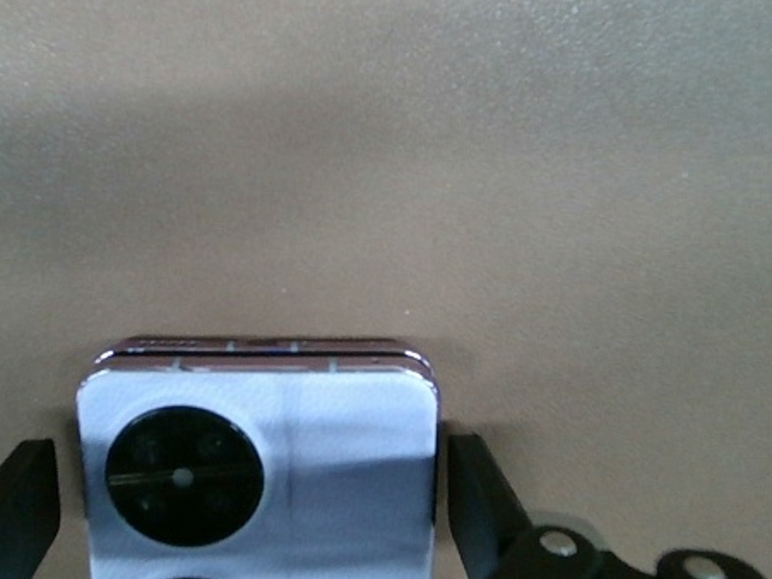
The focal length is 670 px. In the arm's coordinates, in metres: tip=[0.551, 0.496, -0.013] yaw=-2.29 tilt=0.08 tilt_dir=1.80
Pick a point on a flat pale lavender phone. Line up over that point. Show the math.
Flat pale lavender phone: at (261, 478)
Spot straight below the gripper: (253, 447)
Error right in the image ≈ 0.005 m
Error up in the image ≈ 0.012 m (as if seen from straight overhead; perspective puts the point's pixel below the landing spot)
Image right, in the arm's axes = (cos(yaw), sin(yaw)) = (cos(-2.29), sin(-2.29)) = (-0.659, -0.752)
Image up, in the arm's axes = (-sin(yaw), cos(yaw)) = (0.752, -0.659)
Move = error right × image right + error up × image up = 0.005 × (-0.659, -0.752) + 0.012 × (0.752, -0.659) = (0.006, -0.012) m
Target = tip + move = (0.551, 0.496) + (0.006, -0.012) = (0.557, 0.484) m
Distance to move = √(0.006² + (-0.012)²) = 0.013 m
Lined up before moving (within 0.02 m)? 0.013 < 0.02, so yes
